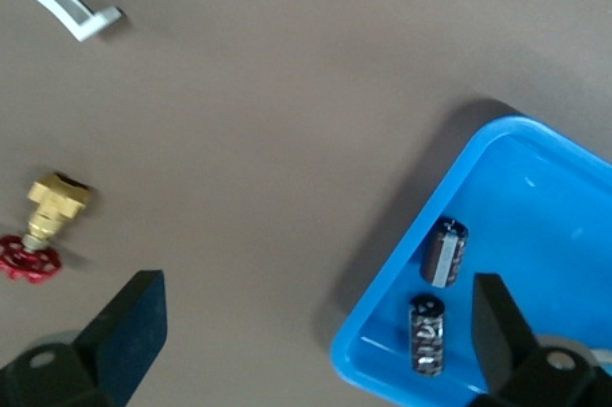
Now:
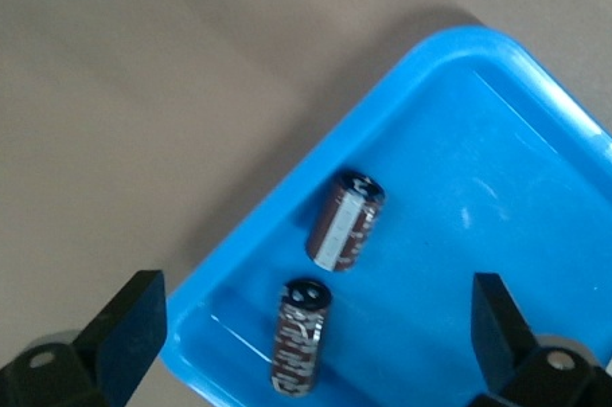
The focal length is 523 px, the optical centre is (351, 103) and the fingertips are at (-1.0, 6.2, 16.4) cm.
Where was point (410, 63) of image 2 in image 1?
[472, 146]
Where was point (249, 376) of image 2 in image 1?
[398, 372]
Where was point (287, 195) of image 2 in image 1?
[407, 245]
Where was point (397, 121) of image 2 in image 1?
[470, 182]
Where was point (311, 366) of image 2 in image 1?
[441, 352]
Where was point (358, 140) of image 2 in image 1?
[448, 199]
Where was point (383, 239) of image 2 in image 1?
[471, 259]
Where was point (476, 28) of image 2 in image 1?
[511, 117]
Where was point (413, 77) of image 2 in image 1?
[476, 154]
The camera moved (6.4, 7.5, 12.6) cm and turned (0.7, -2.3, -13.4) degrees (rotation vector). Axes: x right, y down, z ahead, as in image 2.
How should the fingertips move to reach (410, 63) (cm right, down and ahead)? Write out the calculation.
Same point in image 1: (472, 146)
Lens distortion: small
Without the rotation = (472, 146) rotated by (-0.7, 2.3, 13.4) degrees = (480, 182)
Parallax in y = 182 - 63 = 119 px
Pixels from centre = 182 - 103 = 79 px
Depth = (focal length · move down - pixels from centre · move ahead) / parallax = (523 · 7.5 - 79 · 12.6) / 119 = (3922.5 - 995.4) / 119 = 2927.1 / 119 = 24.6 cm
Right of the camera = (x - centre x) · depth / focal length = (410 - 351) · 24.6 / 523 = 2.8 cm
Down from the camera = (y - centre y) · depth / focal length = (63 - 103) · 24.6 / 523 = -1.9 cm
Offset = (right, down, depth) - fingertips = (2.8, -1.9, 24.6) - (-1.0, 6.2, 16.4) = (3.8, -8.1, 8.2) cm
If I closed now, would that point be between the fingertips? no
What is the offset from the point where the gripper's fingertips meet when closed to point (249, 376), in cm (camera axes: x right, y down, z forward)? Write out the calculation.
Same point in image 1: (398, 372)
Lens distortion: small
Without the rotation = (398, 372) rotated by (-0.7, 2.3, 13.4) degrees = (354, 387)
Parallax in x = 354 - 249 = 105 px
Pixels from centre = 354 - 351 = 3 px
Depth = (focal length · move right - pixels from centre · move ahead) / parallax = (523 · 6.4 - 3 · 12.6) / 105 = (3347.2 - 37.8) / 105 = 3309.4 / 105 = 31.5 cm
Right of the camera ≈ -6.2 cm
Down from the camera ≈ 16.6 cm
Offset = (right, down, depth) - fingertips = (-6.2, 16.6, 31.5) - (-1.0, 6.2, 16.4) = (-5.2, 10.4, 15.1) cm
If I closed now, would that point be between the fingertips? no
